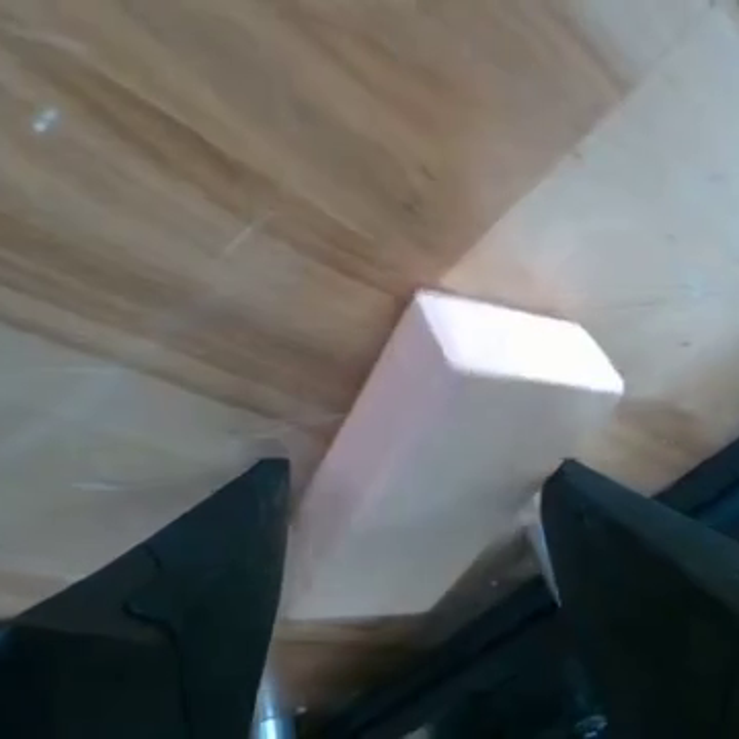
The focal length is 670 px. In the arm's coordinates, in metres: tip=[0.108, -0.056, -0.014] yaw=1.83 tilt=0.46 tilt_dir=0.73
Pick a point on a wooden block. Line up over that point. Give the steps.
Wooden block: at (452, 456)
Where the gripper would land: (423, 484)
Error right in the picture ≈ 0.001 m
Error up in the picture ≈ 0.016 m
Picture right, in the arm's axes = (cos(yaw), sin(yaw)) = (cos(1.83), sin(1.83)) = (-0.256, 0.967)
Picture up, in the arm's axes = (-sin(yaw), cos(yaw)) = (-0.967, -0.256)
Move = error right × picture right + error up × picture up = 0.001 × (-0.256, 0.967) + 0.016 × (-0.967, -0.256) = (-0.016, -0.003) m
New position = tip + move = (0.108, -0.056) + (-0.016, -0.003) = (0.092, -0.059) m
Distance to move = √((-0.016)² + (-0.003)²) = 0.016 m
Lined up before moving (within 0.02 m)? 0.016 < 0.02, so yes
